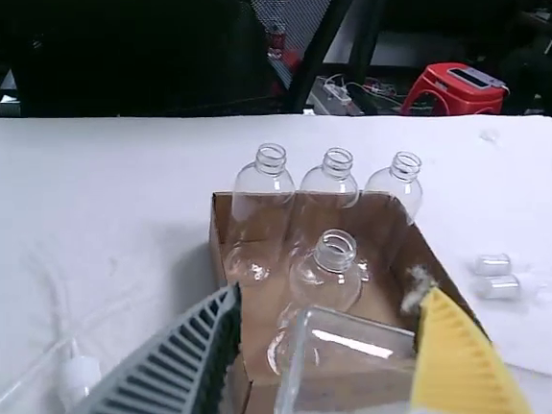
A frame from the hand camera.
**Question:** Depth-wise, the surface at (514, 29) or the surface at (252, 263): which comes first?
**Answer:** The surface at (252, 263)

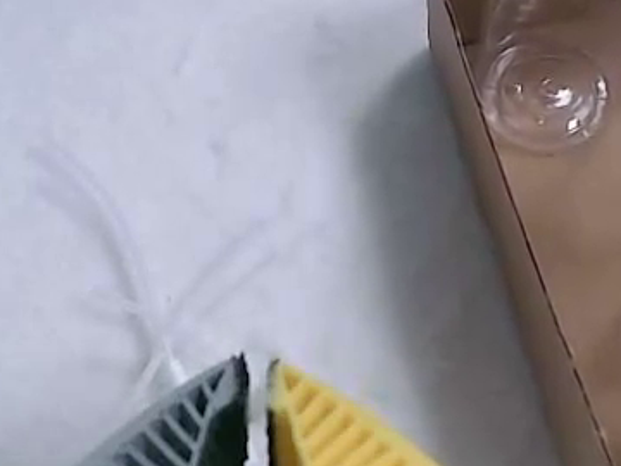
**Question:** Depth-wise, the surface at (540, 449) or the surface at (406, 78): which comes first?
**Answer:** The surface at (540, 449)

